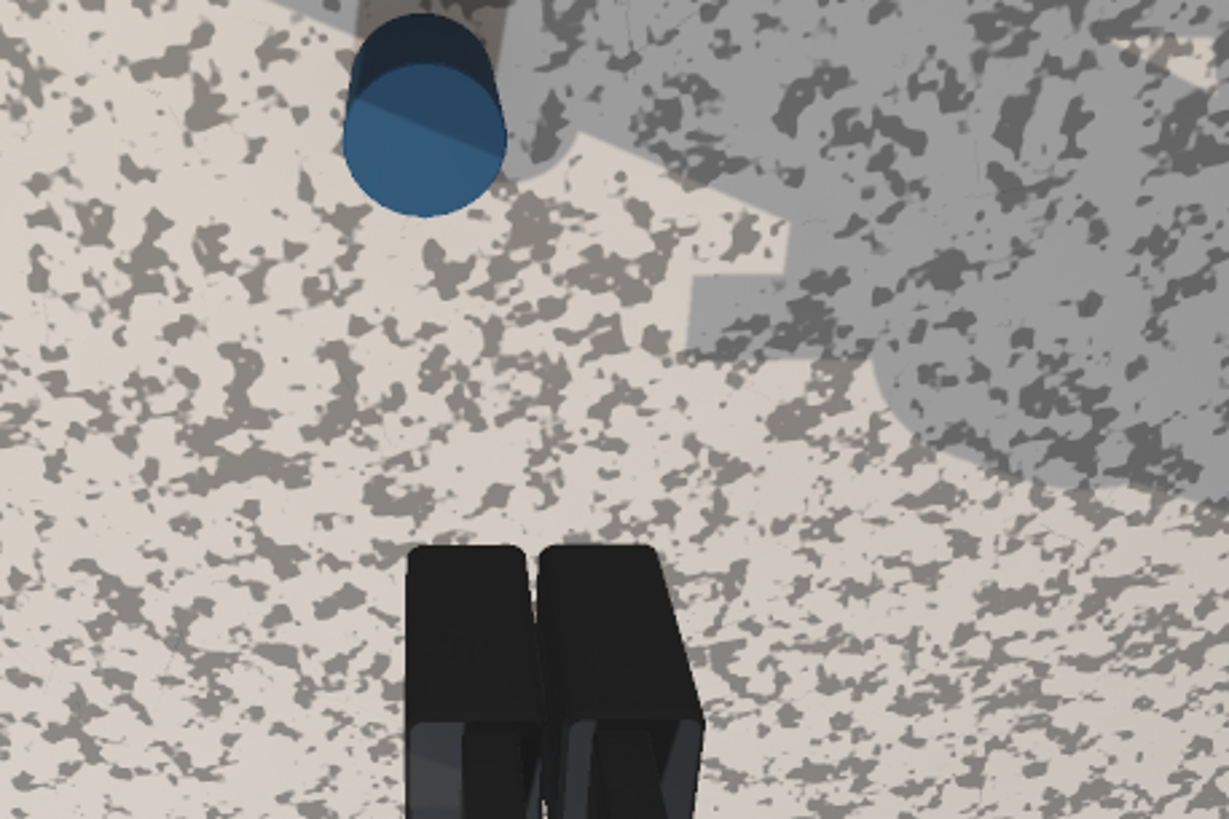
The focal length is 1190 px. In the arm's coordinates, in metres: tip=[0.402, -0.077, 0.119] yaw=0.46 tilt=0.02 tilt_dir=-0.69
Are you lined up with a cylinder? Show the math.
Cylinder: at (422, 116)
Spot straight below the gripper: (470, 180)
Gap right in the picture ~ -0.009 m
Gap up in the picture ~ 0.012 m
Picture right, in the arm's axes = (cos(yaw), sin(yaw)) = (cos(0.46), sin(0.46)) = (0.896, 0.444)
Picture up, in the arm's axes = (-sin(yaw), cos(yaw)) = (-0.444, 0.896)
Move = gap right * picture right + gap up * picture up = -0.009 * (0.896, 0.444) + 0.012 * (-0.444, 0.896) = (-0.013, 0.007) m
Target = tip + move = (0.402, -0.077) + (-0.013, 0.007) = (0.389, -0.070) m
Distance to move = sqrt((-0.013)**2 + 0.007**2) = 0.015 m
Lined up (within 0.02 m)? 0.015 < 0.02, so yes
